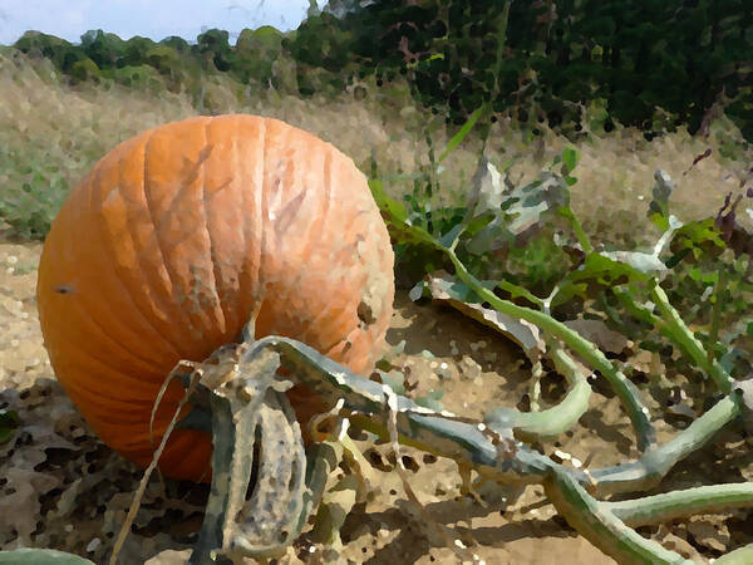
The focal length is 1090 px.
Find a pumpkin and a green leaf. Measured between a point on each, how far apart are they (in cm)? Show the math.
Pumpkin: pixel (206, 270), depth ≈ 91.9 cm
Green leaf: pixel (660, 200), depth ≈ 136.1 cm
Offset across the image ≈ 50.8 cm
Depth offset = 136.1 - 91.9 = 44.2 cm
Total distance = sqrt(offset across the image^2 + depth offset^2) = sqrt(50.8^2 + 44.2^2) = 67.3 cm
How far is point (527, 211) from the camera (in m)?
1.390
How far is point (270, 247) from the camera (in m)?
0.930
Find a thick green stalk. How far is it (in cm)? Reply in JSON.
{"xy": [577, 348], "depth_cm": 118.4}
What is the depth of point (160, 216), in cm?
92.8
